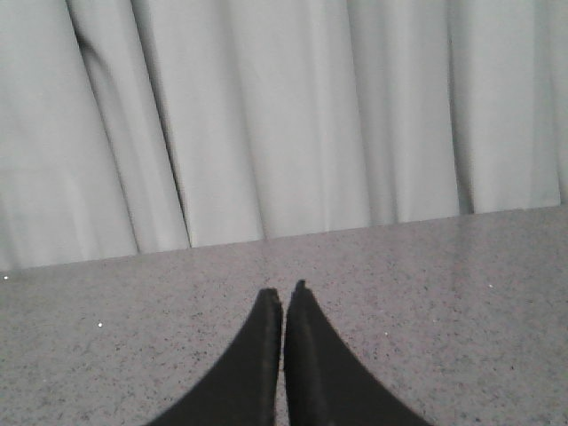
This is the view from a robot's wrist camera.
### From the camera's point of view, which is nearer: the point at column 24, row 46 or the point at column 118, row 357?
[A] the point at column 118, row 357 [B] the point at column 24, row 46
A

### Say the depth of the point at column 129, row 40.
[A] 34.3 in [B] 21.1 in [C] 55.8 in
B

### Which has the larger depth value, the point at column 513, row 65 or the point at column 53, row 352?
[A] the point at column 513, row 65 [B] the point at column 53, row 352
A

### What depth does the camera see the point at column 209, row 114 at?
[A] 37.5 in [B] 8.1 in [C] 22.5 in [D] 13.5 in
C

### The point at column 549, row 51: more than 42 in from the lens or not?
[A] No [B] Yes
A

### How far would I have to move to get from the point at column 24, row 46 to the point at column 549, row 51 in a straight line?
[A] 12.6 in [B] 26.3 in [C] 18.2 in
B

